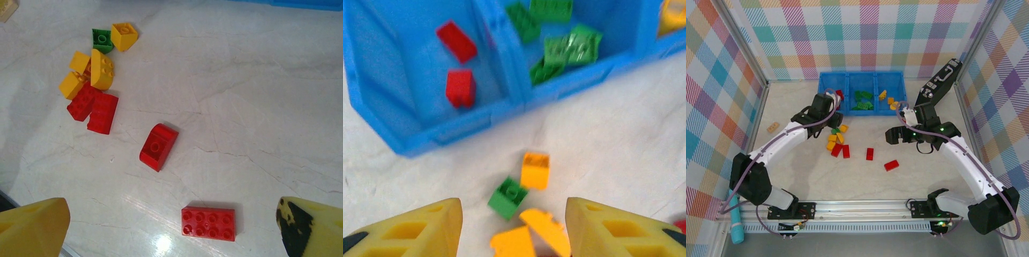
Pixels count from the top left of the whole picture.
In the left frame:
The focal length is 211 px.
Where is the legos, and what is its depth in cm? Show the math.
Pixel: (207, 223)
Endpoints: (181, 222), (235, 225)
Apparent size = sqrt((235 - 181)^2 + (225 - 222)^2) = 54 px
True size: about 6.5 cm
Distance = focal length * true size / apparent size = 211 * 6.5 / 54 = 25.4 cm
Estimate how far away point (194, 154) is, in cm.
28.7
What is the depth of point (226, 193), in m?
0.265
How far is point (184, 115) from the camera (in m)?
0.300
